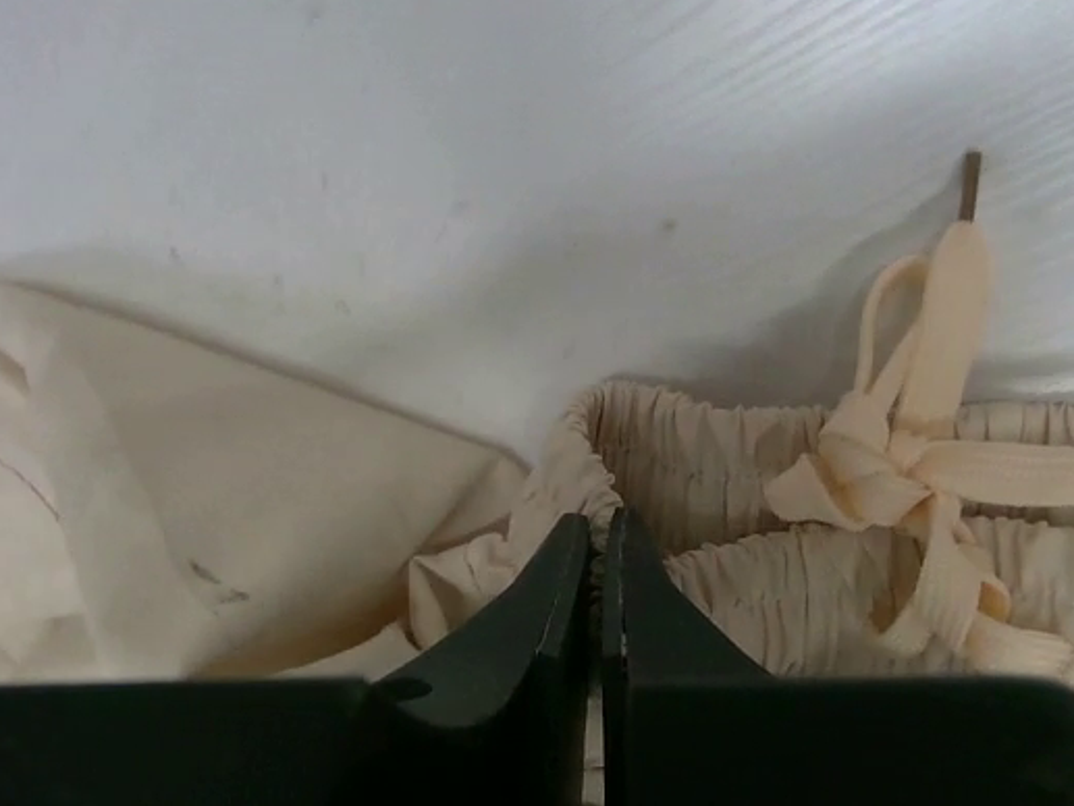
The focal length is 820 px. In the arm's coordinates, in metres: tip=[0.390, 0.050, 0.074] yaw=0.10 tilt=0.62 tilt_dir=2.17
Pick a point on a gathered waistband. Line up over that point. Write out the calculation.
Gathered waistband: at (775, 470)
Where the gripper would land: (652, 471)
Offset right in the image ≈ 0.025 m
Offset up in the image ≈ 0.002 m
Image right, in the arm's axes = (cos(yaw), sin(yaw)) = (cos(0.10), sin(0.10)) = (0.995, 0.100)
Image up, in the arm's axes = (-sin(yaw), cos(yaw)) = (-0.100, 0.995)
Move = offset right × image right + offset up × image up = 0.025 × (0.995, 0.100) + 0.002 × (-0.100, 0.995) = (0.025, 0.004) m
Goal = tip + move = (0.390, 0.050) + (0.025, 0.004) = (0.415, 0.054) m
Distance to move = √(0.025² + 0.004²) = 0.025 m
Lined up to begin with (within 0.02 m)? 0.025 ≥ 0.02, so no
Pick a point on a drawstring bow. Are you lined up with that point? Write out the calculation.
Drawstring bow: at (910, 476)
Where the gripper would land: (652, 471)
Offset right in the image ≈ 0.052 m
Offset up in the image ≈ 0.008 m
Image right, in the arm's axes = (cos(yaw), sin(yaw)) = (cos(0.10), sin(0.10)) = (0.995, 0.100)
Image up, in the arm's axes = (-sin(yaw), cos(yaw)) = (-0.100, 0.995)
Move = offset right × image right + offset up × image up = 0.052 × (0.995, 0.100) + 0.008 × (-0.100, 0.995) = (0.051, 0.013) m
Goal = tip + move = (0.390, 0.050) + (0.051, 0.013) = (0.441, 0.063) m
Distance to move = √(0.051² + 0.013²) = 0.053 m
Lined up (within 0.02 m)? 0.053 ≥ 0.02, so no
